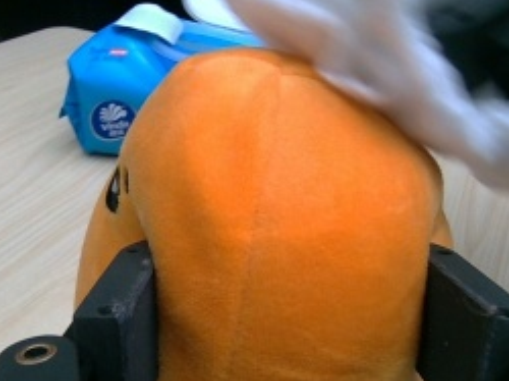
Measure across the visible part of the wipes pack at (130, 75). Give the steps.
Physical size ≈ 12.6 cm
Edge pixels: (70, 121), (200, 22)
Apparent size = √((200 - 70)² + (121 - 22)²) = 163 px
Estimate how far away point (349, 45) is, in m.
0.089
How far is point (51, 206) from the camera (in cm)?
27.9
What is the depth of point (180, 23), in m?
0.332
